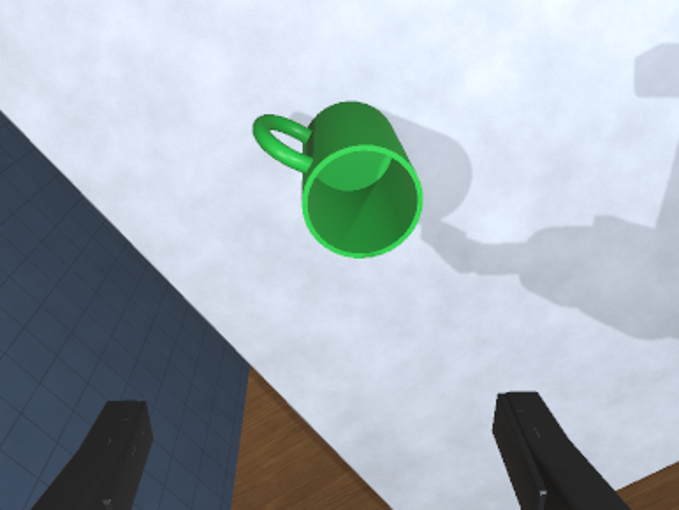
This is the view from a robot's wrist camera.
<question>How far away does the mug @ (352, 185) sit from the point where this was shot?
A) 0.712 m B) 0.430 m C) 0.260 m</question>
<answer>B</answer>
<question>Report the point-to-point distance between point (565, 338) and the mug @ (352, 185).
A) 0.225 m B) 0.143 m C) 0.091 m</question>
<answer>A</answer>
<question>how much behind point (384, 349) is point (104, 386)
A) 0.352 m B) 0.710 m C) 1.432 m</question>
<answer>A</answer>
<question>Can you tell how far point (363, 359) is from the camera?
A) 0.172 m B) 0.504 m C) 0.294 m D) 0.862 m</question>
<answer>B</answer>
<question>How far off is point (565, 338) from whoever took this picture?
A) 0.955 m B) 0.504 m</question>
<answer>B</answer>
<question>Work out how far point (449, 315) is from the camera's viewpoint.
A) 0.192 m B) 0.489 m C) 0.780 m D) 0.306 m</question>
<answer>B</answer>
<question>Can you measure point (384, 349) to point (104, 386)?
A) 0.333 m B) 0.832 m C) 1.314 m D) 0.526 m</question>
<answer>D</answer>
